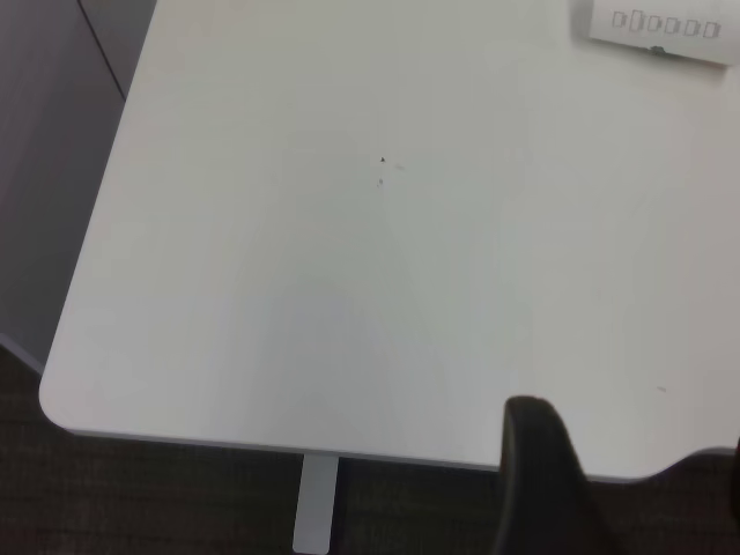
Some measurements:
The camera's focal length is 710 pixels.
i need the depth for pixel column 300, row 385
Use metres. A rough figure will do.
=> 0.48 metres
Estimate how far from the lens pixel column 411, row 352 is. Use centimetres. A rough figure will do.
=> 49 centimetres
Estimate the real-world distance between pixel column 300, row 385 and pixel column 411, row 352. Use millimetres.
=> 79 millimetres
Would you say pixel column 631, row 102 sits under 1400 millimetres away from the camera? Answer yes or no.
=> yes
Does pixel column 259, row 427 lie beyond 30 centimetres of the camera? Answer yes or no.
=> yes
